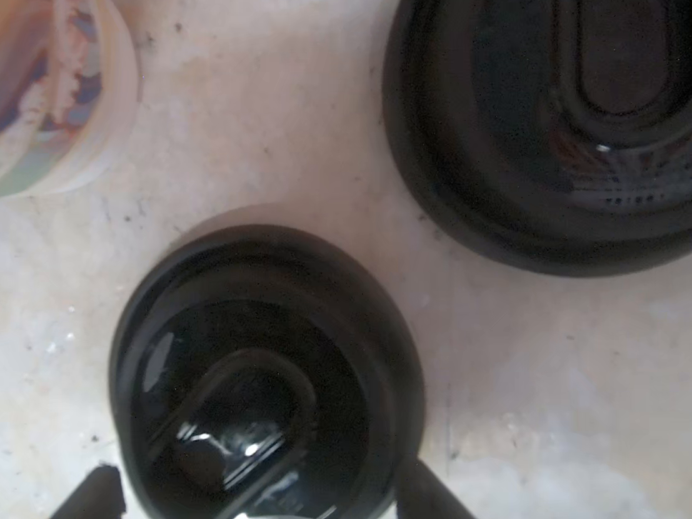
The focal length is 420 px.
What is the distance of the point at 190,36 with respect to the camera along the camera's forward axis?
0.360ft

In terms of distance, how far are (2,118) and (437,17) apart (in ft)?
0.295

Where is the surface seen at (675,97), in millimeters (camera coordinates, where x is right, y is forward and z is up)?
(64, 102, 31)

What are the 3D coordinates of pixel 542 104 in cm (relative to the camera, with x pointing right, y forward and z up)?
(4.0, 10.1, 3.1)

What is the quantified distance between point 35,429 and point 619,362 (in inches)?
6.85

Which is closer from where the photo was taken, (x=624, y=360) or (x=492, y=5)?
(x=492, y=5)

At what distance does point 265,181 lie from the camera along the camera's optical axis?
116mm

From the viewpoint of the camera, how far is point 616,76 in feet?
0.332

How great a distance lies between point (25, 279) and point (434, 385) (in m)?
0.128

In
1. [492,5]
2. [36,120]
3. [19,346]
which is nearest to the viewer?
[36,120]

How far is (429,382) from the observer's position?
0.125 metres

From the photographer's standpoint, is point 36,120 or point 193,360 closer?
point 36,120

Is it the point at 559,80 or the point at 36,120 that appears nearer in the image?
the point at 36,120

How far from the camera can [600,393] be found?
12.7cm

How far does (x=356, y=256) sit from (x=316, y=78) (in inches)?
1.80

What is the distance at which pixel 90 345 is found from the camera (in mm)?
119

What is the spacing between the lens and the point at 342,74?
113 mm

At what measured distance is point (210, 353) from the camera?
102 millimetres

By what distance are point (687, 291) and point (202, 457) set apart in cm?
12.7

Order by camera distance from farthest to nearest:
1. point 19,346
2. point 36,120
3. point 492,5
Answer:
point 19,346
point 492,5
point 36,120

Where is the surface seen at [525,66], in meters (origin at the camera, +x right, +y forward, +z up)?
(0.036, 0.099, 0.038)

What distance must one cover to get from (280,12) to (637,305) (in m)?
0.115

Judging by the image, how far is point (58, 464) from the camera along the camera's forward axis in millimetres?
124
